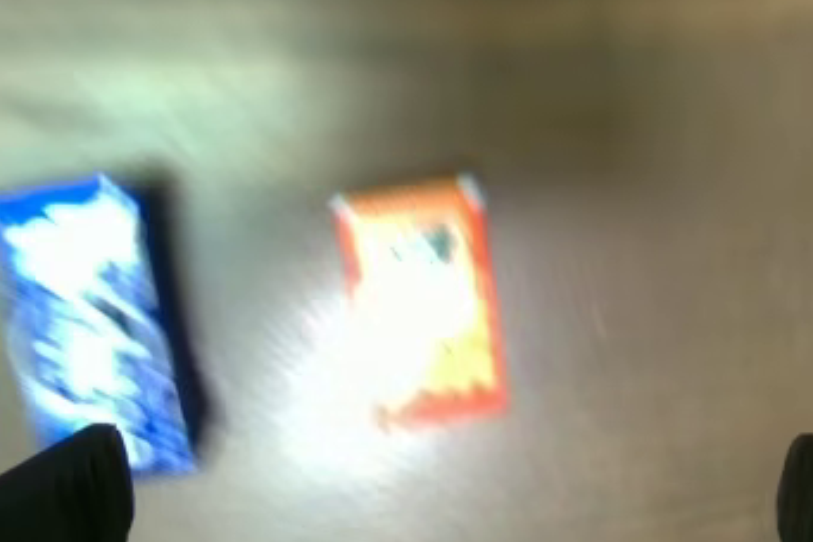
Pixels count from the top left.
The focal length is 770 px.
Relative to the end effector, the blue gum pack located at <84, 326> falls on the left.
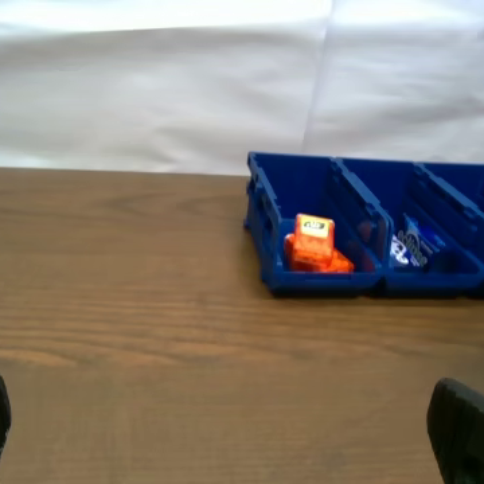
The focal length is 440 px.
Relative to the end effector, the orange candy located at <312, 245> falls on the right.
